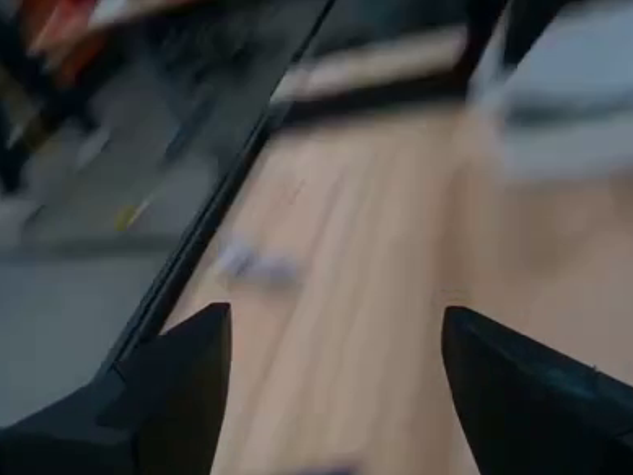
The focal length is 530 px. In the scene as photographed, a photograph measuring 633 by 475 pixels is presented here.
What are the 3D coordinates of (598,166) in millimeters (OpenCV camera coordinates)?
(234, -59, 444)

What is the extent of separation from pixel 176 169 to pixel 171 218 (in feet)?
1.495

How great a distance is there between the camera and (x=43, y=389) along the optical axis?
180.9 centimetres

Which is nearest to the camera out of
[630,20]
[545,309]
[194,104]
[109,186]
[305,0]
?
[545,309]

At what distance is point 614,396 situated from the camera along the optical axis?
0.226 feet

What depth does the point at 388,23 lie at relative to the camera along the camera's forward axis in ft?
8.043

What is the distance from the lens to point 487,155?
516 mm

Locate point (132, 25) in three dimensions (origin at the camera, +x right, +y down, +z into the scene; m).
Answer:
(-0.925, -1.066, 2.610)

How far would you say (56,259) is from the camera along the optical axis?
247.1 centimetres

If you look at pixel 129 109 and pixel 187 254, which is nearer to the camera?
pixel 187 254

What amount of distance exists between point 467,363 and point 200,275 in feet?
1.501

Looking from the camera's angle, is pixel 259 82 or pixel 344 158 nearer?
pixel 344 158

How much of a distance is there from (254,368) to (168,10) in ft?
10.051

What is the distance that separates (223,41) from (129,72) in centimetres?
129.4

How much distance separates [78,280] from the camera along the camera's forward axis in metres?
2.259

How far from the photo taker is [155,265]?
2.138 m

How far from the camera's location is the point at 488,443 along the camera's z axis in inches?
3.48

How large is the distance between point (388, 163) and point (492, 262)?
0.190m

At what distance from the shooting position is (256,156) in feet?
2.200

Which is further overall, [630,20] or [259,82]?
[259,82]

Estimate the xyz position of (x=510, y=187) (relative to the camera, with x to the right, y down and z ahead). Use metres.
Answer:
(0.170, -0.044, 0.469)

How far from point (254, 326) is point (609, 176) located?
0.320 meters

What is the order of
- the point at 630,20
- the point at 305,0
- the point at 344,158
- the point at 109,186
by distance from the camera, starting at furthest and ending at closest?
the point at 305,0
the point at 109,186
the point at 344,158
the point at 630,20
